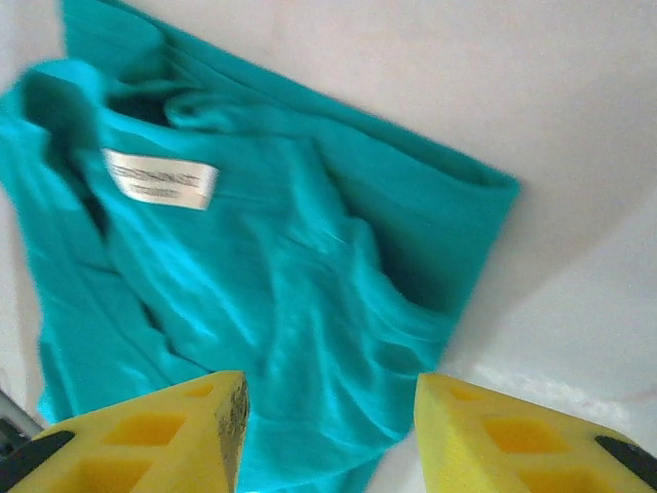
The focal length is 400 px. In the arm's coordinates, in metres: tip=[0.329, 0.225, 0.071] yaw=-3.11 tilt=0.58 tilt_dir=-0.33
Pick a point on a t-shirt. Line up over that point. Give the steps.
T-shirt: at (222, 218)
Going straight down, the gripper lands at: (394, 329)
Gap right in the image ≈ -0.065 m
Gap up in the image ≈ 0.029 m
Image right, in the arm's axes = (cos(yaw), sin(yaw)) = (cos(-3.11), sin(-3.11)) = (-1.000, -0.032)
Image up, in the arm's axes = (-sin(yaw), cos(yaw)) = (0.032, -1.000)
Move = gap right * image right + gap up * image up = -0.065 * (-1.000, -0.032) + 0.029 * (0.032, -1.000) = (0.066, -0.027) m
New position = tip + move = (0.329, 0.225) + (0.066, -0.027) = (0.395, 0.198) m
Length of the move = sqrt(0.066^2 + (-0.027)^2) = 0.071 m
Lined up before moving (within 0.02 m)? 0.071 >= 0.02, so no
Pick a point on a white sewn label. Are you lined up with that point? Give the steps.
White sewn label: at (154, 180)
Going straight down, the gripper lands at: (394, 329)
Gap right in the image ≈ -0.085 m
Gap up in the image ≈ 0.042 m
Image right, in the arm's axes = (cos(yaw), sin(yaw)) = (cos(-3.11), sin(-3.11)) = (-1.000, -0.032)
Image up, in the arm's axes = (-sin(yaw), cos(yaw)) = (0.032, -1.000)
Move = gap right * image right + gap up * image up = -0.085 * (-1.000, -0.032) + 0.042 * (0.032, -1.000) = (0.086, -0.039) m
New position = tip + move = (0.329, 0.225) + (0.086, -0.039) = (0.415, 0.186) m
Length of the move = sqrt(0.086^2 + (-0.039)^2) = 0.094 m
Lined up (within 0.02 m)? 0.094 >= 0.02, so no
